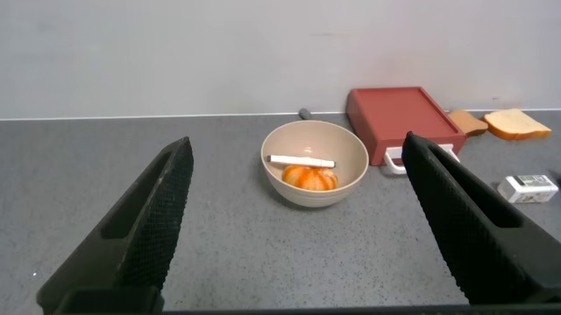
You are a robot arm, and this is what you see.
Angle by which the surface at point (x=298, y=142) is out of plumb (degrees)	22
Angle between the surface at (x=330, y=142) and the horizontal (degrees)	71
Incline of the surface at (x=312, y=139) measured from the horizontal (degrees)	69
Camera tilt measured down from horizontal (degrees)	43
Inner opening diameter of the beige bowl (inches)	7.4
